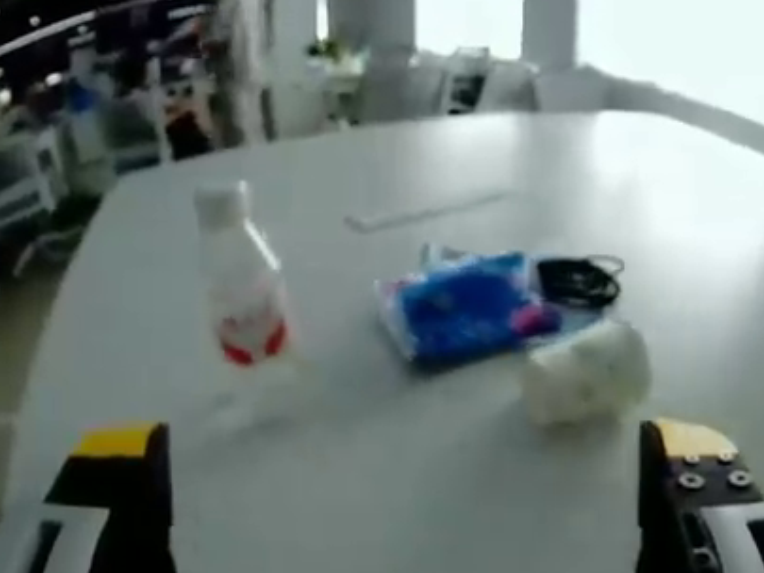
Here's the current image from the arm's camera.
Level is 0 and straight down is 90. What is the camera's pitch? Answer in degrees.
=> 35
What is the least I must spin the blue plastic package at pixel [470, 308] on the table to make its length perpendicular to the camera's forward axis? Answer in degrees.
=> 13
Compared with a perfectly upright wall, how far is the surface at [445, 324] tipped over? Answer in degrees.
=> 70
